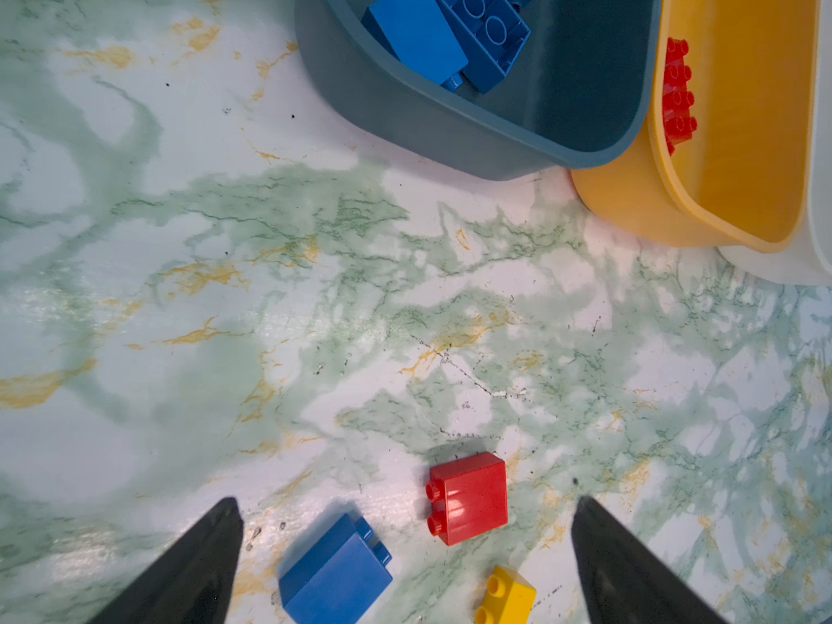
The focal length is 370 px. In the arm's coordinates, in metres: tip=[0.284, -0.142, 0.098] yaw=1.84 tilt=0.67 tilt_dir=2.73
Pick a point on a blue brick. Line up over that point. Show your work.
Blue brick: pixel (334, 582)
Where the gripper would land: (315, 426)
Gap right in the image ≈ 0.005 m
Gap up in the image ≈ -0.061 m
Image right, in the arm's axes = (cos(yaw), sin(yaw)) = (cos(1.84), sin(1.84)) = (-0.266, 0.964)
Image up, in the arm's axes = (-sin(yaw), cos(yaw)) = (-0.964, -0.266)
Move = gap right · image right + gap up · image up = 0.005 · (-0.266, 0.964) + (-0.061) · (-0.964, -0.266) = (0.057, 0.021) m
Goal = tip + move = (0.284, -0.142) + (0.057, 0.021) = (0.341, -0.121) m
Length of the move = √(0.057² + 0.021²) = 0.061 m
Lined up before the move (within 0.02 m)? 0.061 ≥ 0.02, so no
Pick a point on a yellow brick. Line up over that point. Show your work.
Yellow brick: pixel (502, 615)
Where the gripper would land: (315, 426)
Gap right in the image ≈ 0.096 m
Gap up in the image ≈ -0.102 m
Image right, in the arm's axes = (cos(yaw), sin(yaw)) = (cos(1.84), sin(1.84)) = (-0.266, 0.964)
Image up, in the arm's axes = (-sin(yaw), cos(yaw)) = (-0.964, -0.266)
Move = gap right · image right + gap up · image up = 0.096 · (-0.266, 0.964) + (-0.102) · (-0.964, -0.266) = (0.073, 0.120) m
Goal = tip + move = (0.284, -0.142) + (0.073, 0.120) = (0.357, -0.022) m
Length of the move = √(0.073² + 0.120²) = 0.140 m
Lined up before the move (within 0.02 m)? 0.140 ≥ 0.02, so no
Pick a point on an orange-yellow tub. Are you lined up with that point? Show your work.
Orange-yellow tub: pixel (718, 194)
Where the gripper would land: (315, 426)
Gap right in the image ≈ 0.296 m
Gap up in the image ≈ 0.131 m
Image right, in the arm's axes = (cos(yaw), sin(yaw)) = (cos(1.84), sin(1.84)) = (-0.266, 0.964)
Image up, in the arm's axes = (-sin(yaw), cos(yaw)) = (-0.964, -0.266)
Move = gap right · image right + gap up · image up = 0.296 · (-0.266, 0.964) + 0.131 · (-0.964, -0.266) = (-0.205, 0.250) m
Goal = tip + move = (0.284, -0.142) + (-0.205, 0.250) = (0.079, 0.108) m
Length of the move = √((-0.205)² + 0.250²) = 0.323 m
Lined up (within 0.02 m)? 0.323 ≥ 0.02, so no
